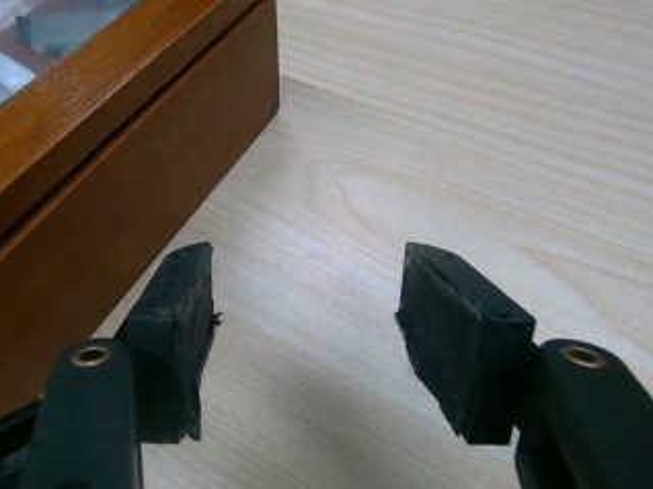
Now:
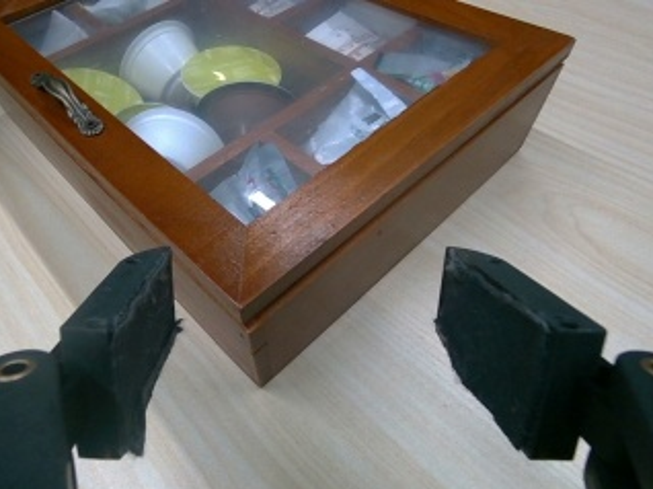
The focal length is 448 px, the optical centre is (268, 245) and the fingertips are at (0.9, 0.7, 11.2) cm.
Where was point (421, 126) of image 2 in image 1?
[22, 123]
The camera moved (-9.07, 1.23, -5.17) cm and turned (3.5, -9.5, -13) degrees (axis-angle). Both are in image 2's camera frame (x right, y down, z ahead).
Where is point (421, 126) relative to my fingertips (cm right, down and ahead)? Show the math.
Same point in image 1: (22, 123)
Lens distortion: small
With the camera's turn undone = (22, 123) rotated by (-3.5, 9.5, 13) degrees = (141, 119)
Shift in x = 141 - 421 = -280 px
Pixels from centre = 141 - 268 = -127 px
Depth = (focal length · move right - pixels from centre · move ahead) / shift = (448 · (-9.07) - (-127) · (-5.17)) / (-280) = (-4063.36 - 656.59) / (-280) = -4719.95 / (-280) = 16.9 cm
Right of the camera = (x - centre x) · depth / focal length = (421 - 268) · 16.9 / 448 = 5.8 cm
Down from the camera = (y - centre y) · depth / focal length = (126 - 245) · 16.9 / 448 = -4.5 cm
From the fingertips = (right, down, depth) - fingertips = (5.8, -4.5, 16.9) - (0.9, 0.7, 11.2) = (4.9, -5.2, 5.7) cm
Would the fingertips close on that exact spot? no
